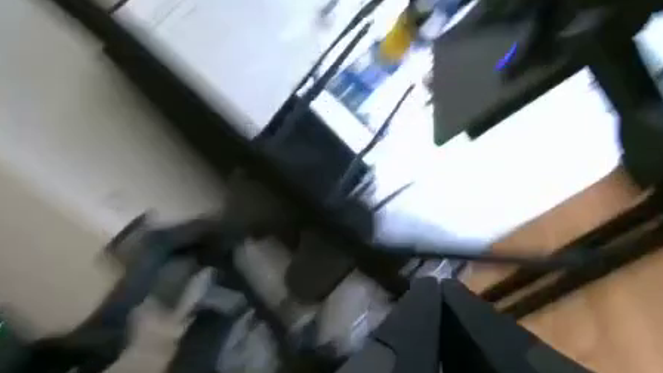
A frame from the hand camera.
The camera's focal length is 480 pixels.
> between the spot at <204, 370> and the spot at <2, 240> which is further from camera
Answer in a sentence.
The more distant is the spot at <2, 240>.
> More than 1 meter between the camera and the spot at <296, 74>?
yep
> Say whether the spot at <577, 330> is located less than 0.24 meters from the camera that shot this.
nope
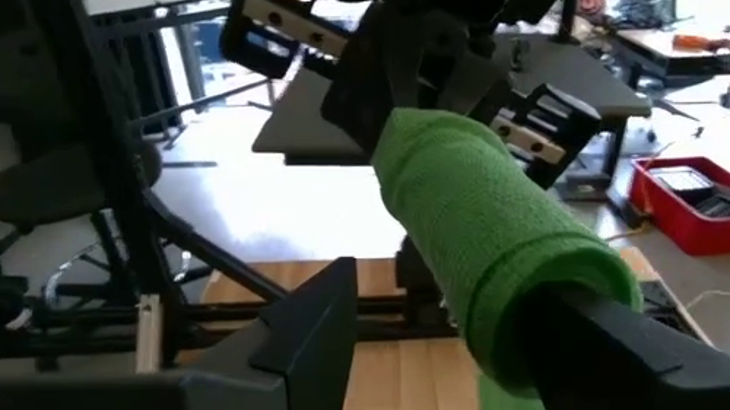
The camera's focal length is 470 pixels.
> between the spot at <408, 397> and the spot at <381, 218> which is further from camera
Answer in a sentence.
The more distant is the spot at <381, 218>.
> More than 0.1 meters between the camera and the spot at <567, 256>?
nope
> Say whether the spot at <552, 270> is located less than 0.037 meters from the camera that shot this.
nope
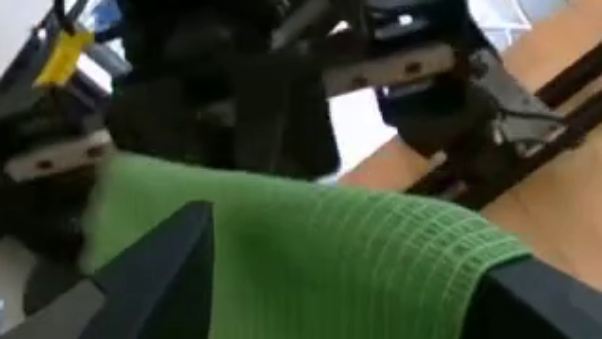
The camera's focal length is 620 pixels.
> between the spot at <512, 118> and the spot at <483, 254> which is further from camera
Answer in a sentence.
The more distant is the spot at <512, 118>.
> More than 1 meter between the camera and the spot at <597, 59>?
nope
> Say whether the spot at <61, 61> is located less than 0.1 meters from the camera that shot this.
nope
